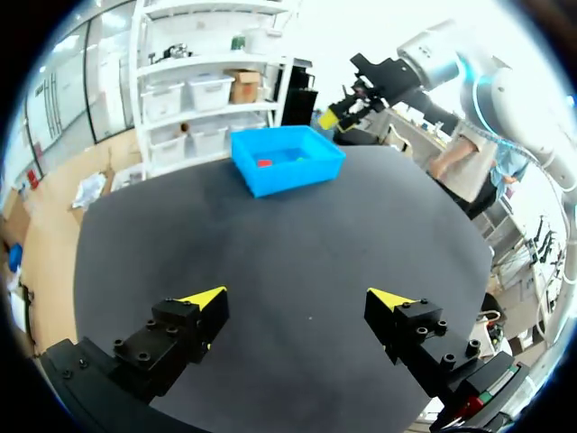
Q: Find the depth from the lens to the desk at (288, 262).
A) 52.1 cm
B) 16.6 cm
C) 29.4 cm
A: C
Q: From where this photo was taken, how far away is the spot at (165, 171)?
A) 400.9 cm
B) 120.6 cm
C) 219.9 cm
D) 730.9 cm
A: B
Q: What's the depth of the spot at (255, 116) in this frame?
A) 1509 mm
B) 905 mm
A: A
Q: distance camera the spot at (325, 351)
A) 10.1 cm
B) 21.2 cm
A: B
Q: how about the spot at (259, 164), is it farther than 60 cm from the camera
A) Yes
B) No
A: B
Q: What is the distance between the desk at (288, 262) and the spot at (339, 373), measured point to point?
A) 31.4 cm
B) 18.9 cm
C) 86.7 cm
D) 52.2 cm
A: B
